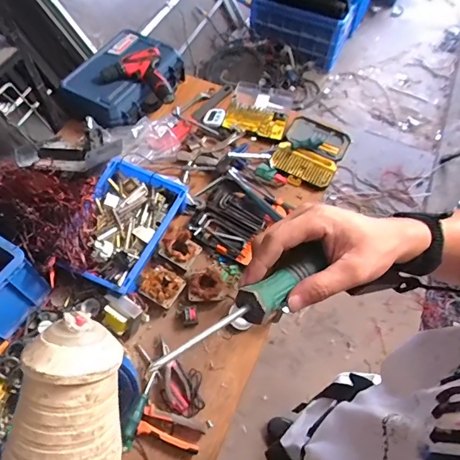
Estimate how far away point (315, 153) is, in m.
1.17
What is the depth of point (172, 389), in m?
0.83
